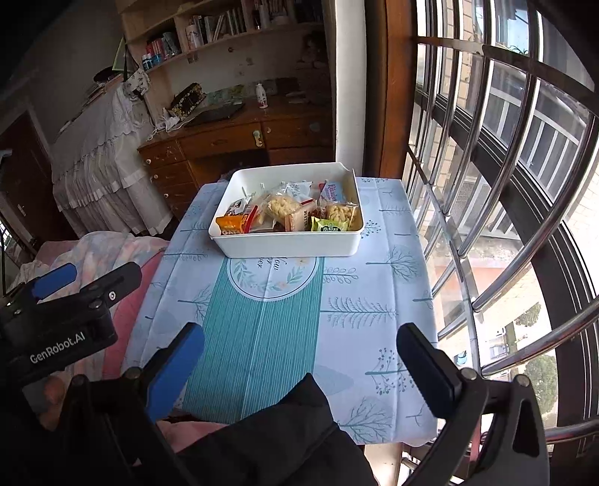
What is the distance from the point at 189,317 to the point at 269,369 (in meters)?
0.20

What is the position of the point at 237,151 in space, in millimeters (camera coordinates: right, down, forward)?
(-322, -550, 1062)

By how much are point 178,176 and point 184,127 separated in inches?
12.25

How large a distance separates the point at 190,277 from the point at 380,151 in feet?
2.36

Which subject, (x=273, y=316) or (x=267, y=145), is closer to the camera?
(x=273, y=316)

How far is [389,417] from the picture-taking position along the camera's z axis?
28.3cm

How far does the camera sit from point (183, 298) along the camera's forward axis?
45.8 cm

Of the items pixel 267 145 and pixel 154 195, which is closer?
pixel 267 145

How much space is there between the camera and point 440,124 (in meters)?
0.42

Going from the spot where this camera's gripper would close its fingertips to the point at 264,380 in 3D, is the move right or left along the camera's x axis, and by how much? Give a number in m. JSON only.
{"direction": "left", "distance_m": 0.061}

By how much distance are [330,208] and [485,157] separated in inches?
12.54

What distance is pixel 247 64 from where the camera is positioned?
104.0 cm

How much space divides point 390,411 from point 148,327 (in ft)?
1.69

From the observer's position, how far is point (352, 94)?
59.1cm

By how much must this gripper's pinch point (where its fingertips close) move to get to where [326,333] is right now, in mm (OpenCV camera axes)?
(45, 97, 257)

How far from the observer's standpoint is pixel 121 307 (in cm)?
61.8

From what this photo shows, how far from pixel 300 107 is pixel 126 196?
4.283 ft

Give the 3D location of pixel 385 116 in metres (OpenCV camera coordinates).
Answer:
(0.274, -0.451, 0.592)

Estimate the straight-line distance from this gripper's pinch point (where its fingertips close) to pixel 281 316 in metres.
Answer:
0.30

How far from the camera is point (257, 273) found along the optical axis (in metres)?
0.48

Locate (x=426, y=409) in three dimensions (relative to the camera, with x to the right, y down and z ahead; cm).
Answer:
(21.1, 25.4, 27.7)

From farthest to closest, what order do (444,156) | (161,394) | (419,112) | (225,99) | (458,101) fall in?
1. (225,99)
2. (419,112)
3. (444,156)
4. (458,101)
5. (161,394)

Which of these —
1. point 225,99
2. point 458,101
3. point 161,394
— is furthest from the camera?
point 225,99

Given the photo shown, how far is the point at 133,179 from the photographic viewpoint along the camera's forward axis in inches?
45.46

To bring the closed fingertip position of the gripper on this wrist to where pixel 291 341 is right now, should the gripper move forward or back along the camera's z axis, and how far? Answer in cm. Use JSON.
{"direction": "forward", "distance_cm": 25.6}

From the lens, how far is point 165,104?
3.725ft

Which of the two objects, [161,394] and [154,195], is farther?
[154,195]
